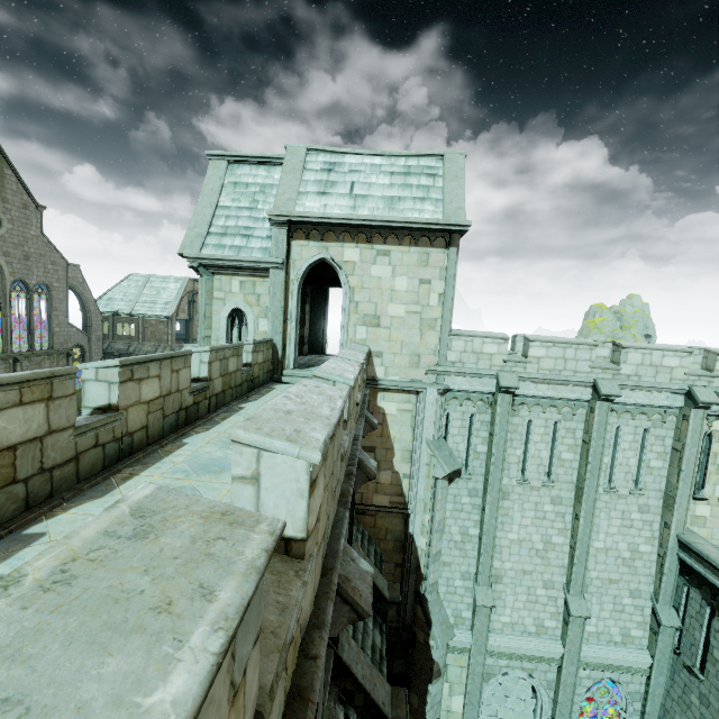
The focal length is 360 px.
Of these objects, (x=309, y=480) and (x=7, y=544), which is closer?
(x=309, y=480)

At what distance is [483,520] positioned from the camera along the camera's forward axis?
1338cm

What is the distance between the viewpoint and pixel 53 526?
387cm

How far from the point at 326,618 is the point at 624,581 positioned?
53.1 feet

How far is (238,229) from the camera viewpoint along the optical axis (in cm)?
1346

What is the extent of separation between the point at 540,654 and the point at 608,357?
40.3ft

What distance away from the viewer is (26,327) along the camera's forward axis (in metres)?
34.8

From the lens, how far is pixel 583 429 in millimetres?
13320

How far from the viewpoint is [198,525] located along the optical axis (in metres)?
1.42

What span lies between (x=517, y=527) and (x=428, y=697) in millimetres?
7033

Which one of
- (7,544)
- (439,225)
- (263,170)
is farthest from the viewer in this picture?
(263,170)

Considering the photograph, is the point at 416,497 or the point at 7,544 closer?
the point at 7,544

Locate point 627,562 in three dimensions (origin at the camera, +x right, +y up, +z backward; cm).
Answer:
(1011, -765, -1357)

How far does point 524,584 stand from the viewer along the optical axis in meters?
13.8

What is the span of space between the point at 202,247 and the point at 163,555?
1370cm

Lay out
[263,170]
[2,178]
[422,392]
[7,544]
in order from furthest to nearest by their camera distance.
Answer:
[2,178] > [263,170] > [422,392] > [7,544]

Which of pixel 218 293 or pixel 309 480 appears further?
pixel 218 293

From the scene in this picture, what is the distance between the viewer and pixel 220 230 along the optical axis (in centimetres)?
1344

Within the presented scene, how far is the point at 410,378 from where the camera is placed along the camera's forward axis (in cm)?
1331

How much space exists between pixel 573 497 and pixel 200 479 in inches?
544

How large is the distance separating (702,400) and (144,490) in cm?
1627

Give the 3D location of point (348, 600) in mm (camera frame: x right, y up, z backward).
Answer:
(-107, -2426, -3619)

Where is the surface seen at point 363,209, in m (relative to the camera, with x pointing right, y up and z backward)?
(0.13, 5.15, -12.34)
